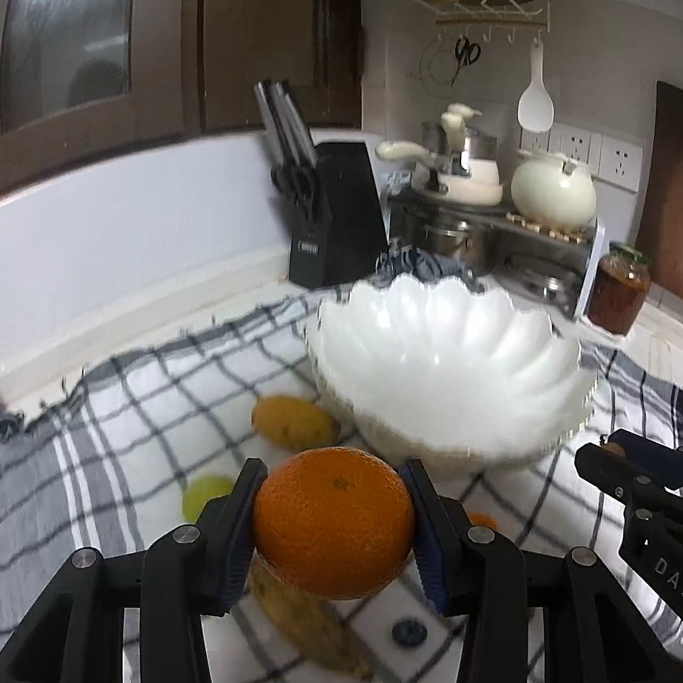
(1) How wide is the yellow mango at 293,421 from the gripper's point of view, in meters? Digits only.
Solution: 0.05
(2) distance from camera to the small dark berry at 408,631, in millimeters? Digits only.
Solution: 172
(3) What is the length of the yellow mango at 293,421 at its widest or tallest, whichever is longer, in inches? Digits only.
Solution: 3
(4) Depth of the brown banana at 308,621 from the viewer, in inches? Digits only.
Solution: 7
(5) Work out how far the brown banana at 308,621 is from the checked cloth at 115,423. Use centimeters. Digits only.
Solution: 28
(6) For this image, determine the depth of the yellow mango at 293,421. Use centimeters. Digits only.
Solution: 29
